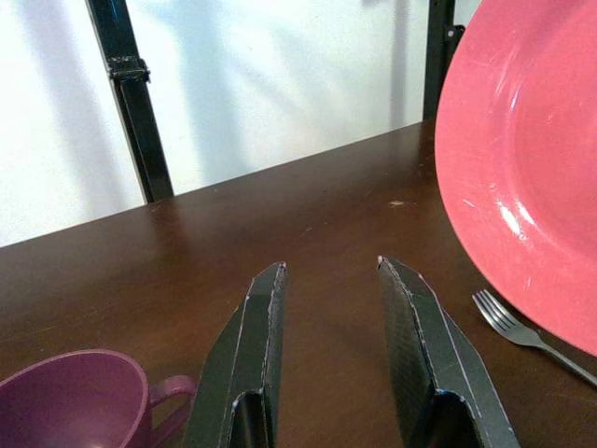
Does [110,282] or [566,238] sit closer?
[566,238]

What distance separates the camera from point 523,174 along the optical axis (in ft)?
0.668

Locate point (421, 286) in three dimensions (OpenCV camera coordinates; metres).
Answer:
(0.028, 0.015, 0.089)

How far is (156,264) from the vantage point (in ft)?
1.348

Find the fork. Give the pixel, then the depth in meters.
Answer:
(523, 333), 0.278 meters

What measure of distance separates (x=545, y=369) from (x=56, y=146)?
77.1 cm

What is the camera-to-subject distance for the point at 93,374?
21.9cm

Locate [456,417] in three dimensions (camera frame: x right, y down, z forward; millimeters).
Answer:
(27, 34, 65)

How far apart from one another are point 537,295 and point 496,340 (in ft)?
0.341

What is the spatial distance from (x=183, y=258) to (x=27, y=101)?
45.7cm

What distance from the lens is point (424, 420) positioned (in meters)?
0.069

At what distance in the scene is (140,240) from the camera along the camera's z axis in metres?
0.459

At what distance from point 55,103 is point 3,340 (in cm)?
48.2

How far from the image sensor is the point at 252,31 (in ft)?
2.781

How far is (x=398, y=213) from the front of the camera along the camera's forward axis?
0.474m

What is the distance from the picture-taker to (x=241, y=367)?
69 mm

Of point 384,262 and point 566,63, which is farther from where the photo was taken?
point 566,63

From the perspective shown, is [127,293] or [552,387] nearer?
[552,387]
